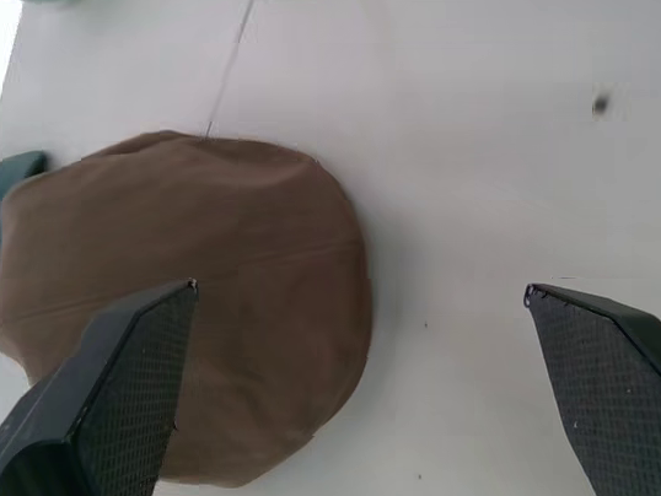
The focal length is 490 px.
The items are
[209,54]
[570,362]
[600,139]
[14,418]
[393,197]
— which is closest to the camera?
[14,418]

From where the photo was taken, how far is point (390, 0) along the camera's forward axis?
0.24 m

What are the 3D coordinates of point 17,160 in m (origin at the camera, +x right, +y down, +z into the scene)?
(-0.300, -0.084, 0.454)

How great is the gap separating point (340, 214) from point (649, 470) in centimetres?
16.6

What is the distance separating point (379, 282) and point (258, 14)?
0.631 ft

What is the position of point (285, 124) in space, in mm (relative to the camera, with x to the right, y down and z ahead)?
(-25, -69, 271)

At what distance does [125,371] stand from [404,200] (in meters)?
0.17

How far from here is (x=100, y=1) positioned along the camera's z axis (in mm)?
437

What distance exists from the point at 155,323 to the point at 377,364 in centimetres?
14.4

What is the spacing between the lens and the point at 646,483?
0.07 metres

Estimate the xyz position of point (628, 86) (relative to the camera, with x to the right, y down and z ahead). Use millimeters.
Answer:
(105, -57, 173)

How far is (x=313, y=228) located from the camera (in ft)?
0.70

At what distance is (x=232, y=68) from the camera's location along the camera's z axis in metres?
0.31

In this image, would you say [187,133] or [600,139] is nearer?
[600,139]

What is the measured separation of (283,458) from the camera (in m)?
0.20

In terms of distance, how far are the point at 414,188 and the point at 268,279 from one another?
2.96 inches

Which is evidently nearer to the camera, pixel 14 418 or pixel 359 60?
pixel 14 418

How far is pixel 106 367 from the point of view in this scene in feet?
0.21

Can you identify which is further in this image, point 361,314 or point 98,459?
point 361,314

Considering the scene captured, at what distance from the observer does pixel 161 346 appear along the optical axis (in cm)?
8.1

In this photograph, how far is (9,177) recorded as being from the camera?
437 mm

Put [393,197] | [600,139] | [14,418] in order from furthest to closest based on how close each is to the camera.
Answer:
[393,197], [600,139], [14,418]
